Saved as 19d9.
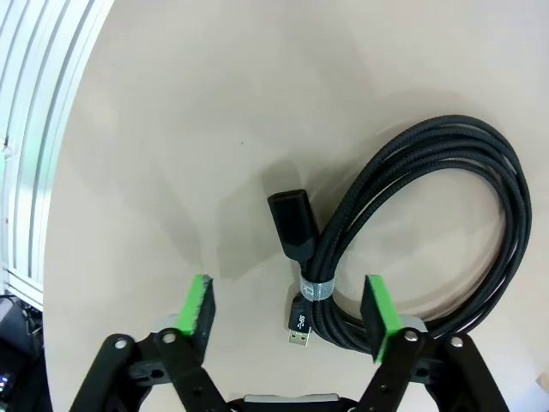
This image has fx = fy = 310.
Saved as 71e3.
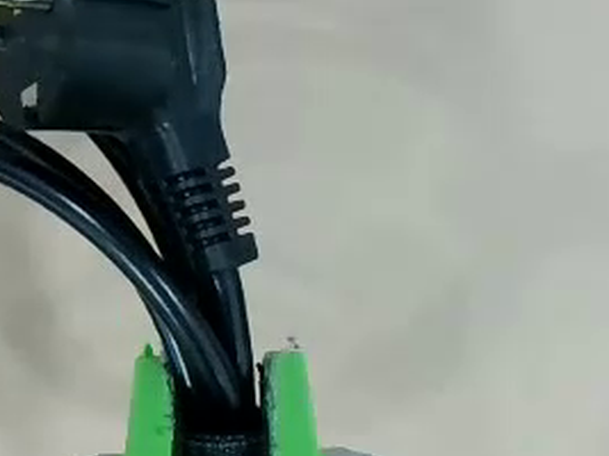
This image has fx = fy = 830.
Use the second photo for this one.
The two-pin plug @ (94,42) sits 0.123 m from the camera.
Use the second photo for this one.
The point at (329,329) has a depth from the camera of 0.283 m.
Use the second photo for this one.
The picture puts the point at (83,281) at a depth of 0.267 m.
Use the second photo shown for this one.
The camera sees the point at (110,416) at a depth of 0.281 m.
